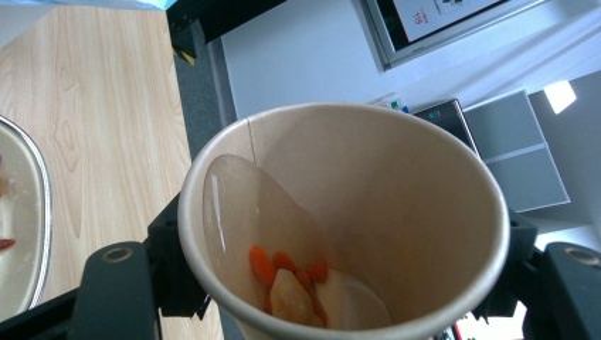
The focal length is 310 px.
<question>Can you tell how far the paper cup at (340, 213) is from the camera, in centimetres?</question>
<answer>13 cm</answer>
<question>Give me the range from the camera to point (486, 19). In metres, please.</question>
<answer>1.25 m</answer>
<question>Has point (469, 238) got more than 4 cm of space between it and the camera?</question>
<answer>yep</answer>
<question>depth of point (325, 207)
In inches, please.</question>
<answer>5 in</answer>
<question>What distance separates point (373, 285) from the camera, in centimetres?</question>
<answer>13 cm</answer>
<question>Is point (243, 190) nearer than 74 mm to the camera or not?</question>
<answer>nope</answer>
